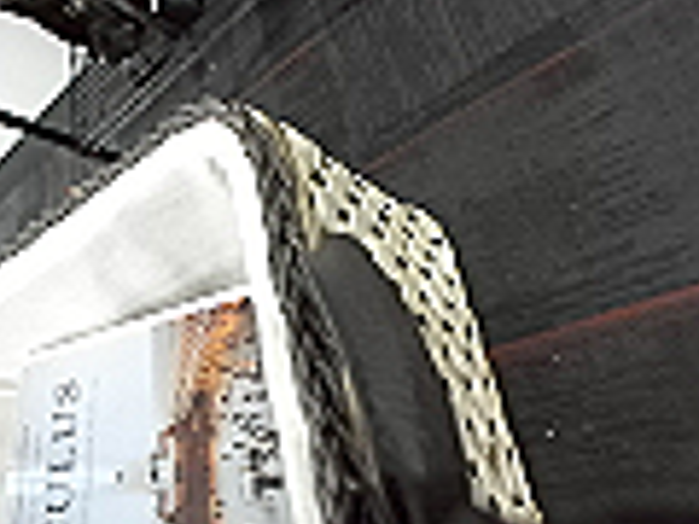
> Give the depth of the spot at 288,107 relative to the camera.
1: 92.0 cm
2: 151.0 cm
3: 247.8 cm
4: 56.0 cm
1
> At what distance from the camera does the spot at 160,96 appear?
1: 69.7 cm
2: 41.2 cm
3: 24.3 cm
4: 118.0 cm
4
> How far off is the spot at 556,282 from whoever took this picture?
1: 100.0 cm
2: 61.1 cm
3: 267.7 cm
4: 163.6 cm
2
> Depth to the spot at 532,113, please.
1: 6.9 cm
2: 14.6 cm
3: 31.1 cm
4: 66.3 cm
4
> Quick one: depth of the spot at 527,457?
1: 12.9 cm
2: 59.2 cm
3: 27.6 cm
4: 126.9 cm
2
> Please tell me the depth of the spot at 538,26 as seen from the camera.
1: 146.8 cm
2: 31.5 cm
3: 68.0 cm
3
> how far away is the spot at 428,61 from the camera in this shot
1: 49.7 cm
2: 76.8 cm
2
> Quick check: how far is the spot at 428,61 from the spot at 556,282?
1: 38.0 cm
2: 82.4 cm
1
